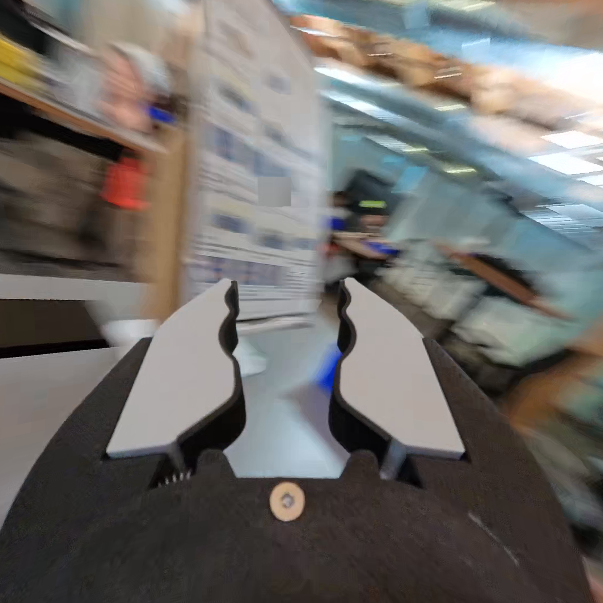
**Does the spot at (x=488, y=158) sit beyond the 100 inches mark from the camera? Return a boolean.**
true

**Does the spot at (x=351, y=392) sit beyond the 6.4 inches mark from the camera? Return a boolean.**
false

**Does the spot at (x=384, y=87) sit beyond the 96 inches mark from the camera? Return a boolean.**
true

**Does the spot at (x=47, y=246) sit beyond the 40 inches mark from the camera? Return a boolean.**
true

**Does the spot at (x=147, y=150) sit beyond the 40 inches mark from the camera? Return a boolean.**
true

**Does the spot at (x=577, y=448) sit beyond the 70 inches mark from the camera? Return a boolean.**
true

